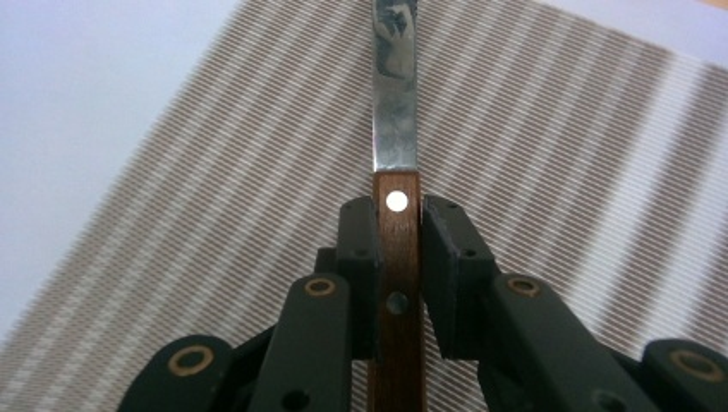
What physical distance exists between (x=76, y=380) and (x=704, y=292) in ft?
0.650

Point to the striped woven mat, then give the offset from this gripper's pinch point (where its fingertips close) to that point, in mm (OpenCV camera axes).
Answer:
(213, 198), offset (-60, -11, 16)

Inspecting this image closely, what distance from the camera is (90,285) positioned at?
4.85 inches

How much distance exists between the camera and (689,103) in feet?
0.423

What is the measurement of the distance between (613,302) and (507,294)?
7.1cm

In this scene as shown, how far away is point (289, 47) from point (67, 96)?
0.283 ft

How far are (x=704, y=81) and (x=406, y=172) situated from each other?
0.392 feet

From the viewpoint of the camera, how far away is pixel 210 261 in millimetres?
123

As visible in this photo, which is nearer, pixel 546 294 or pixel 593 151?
pixel 546 294

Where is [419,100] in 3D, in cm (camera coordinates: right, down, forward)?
(2.1, -3.8, 13.3)

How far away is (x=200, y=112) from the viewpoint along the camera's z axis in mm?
136

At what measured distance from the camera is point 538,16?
14.0cm

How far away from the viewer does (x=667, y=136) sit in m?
0.127

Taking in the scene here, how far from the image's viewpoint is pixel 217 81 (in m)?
0.139

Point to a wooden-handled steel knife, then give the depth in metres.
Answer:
(395, 155), 0.100 metres

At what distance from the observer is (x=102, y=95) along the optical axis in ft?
0.459

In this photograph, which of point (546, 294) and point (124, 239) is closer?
point (546, 294)

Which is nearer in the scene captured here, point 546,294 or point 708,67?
point 546,294

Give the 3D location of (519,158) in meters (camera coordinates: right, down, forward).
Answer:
(0.054, -0.016, 0.127)
